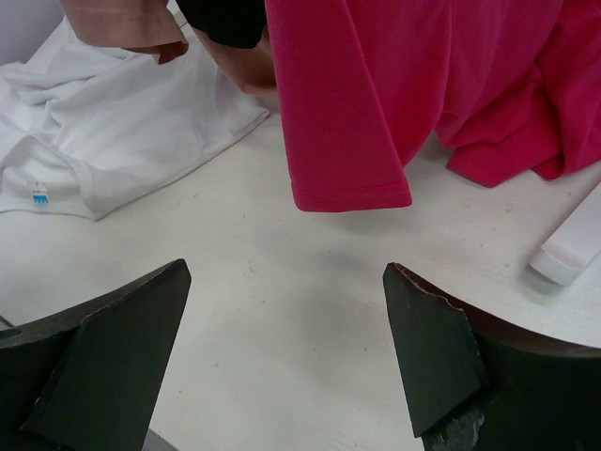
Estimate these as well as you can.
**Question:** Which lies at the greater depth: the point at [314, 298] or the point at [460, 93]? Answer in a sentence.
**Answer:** Of the two, the point at [314, 298] and the point at [460, 93], the farther is the point at [314, 298].

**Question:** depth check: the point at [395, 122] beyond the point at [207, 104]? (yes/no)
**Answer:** No

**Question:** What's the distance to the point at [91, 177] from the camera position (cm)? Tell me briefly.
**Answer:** The point at [91, 177] is at a depth of 44.7 cm.

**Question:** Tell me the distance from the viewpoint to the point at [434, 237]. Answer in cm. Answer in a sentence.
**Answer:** In this image, the depth of the point at [434, 237] is roughly 30.6 cm.

